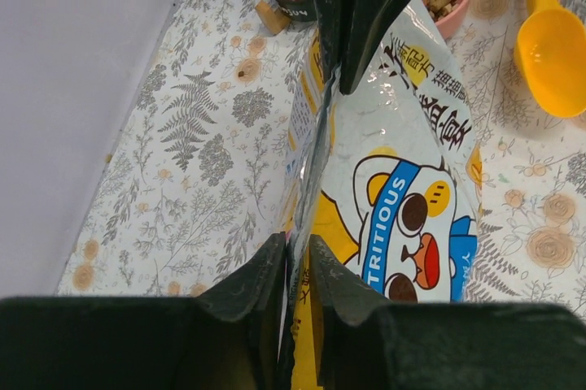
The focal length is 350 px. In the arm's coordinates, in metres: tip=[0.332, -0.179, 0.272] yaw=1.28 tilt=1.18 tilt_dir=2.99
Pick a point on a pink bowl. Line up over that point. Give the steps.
Pink bowl: pixel (449, 23)
Where the gripper would land: (376, 276)
Error right in the picture ≈ 0.102 m
Error up in the picture ≈ 0.266 m
Picture right, in the arm's axes = (cos(yaw), sin(yaw)) = (cos(1.28), sin(1.28)) = (0.287, 0.958)
Picture up, in the arm's axes = (-sin(yaw), cos(yaw)) = (-0.958, 0.287)
Move = error right × picture right + error up × picture up = 0.102 × (0.287, 0.958) + 0.266 × (-0.958, 0.287) = (-0.226, 0.174) m
New position = tip + move = (0.332, -0.179) + (-0.226, 0.174) = (0.106, -0.005) m
Length of the move = √((-0.226)² + 0.174²) = 0.285 m
Lined up to begin with (within 0.02 m)? 0.285 ≥ 0.02, so no
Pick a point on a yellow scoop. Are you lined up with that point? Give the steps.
Yellow scoop: pixel (554, 56)
Where the gripper would land: (376, 276)
Error right in the picture ≈ 0.200 m
Error up in the picture ≈ 0.218 m
Picture right, in the arm's axes = (cos(yaw), sin(yaw)) = (cos(1.28), sin(1.28)) = (0.287, 0.958)
Picture up, in the arm's axes = (-sin(yaw), cos(yaw)) = (-0.958, 0.287)
Move = error right × picture right + error up × picture up = 0.200 × (0.287, 0.958) + 0.218 × (-0.958, 0.287) = (-0.151, 0.254) m
New position = tip + move = (0.332, -0.179) + (-0.151, 0.254) = (0.181, 0.075) m
Length of the move = √((-0.151)² + 0.254²) = 0.295 m
Lined up (within 0.02 m)? 0.295 ≥ 0.02, so no
